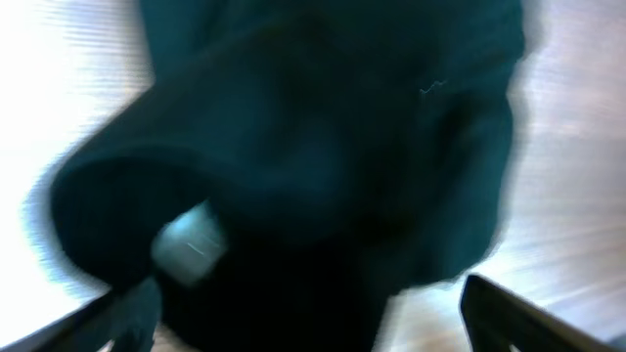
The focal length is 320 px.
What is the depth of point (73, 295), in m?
0.176
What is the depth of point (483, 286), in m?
0.084
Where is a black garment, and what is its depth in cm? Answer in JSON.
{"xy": [320, 117], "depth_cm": 18.9}
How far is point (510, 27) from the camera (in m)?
0.215
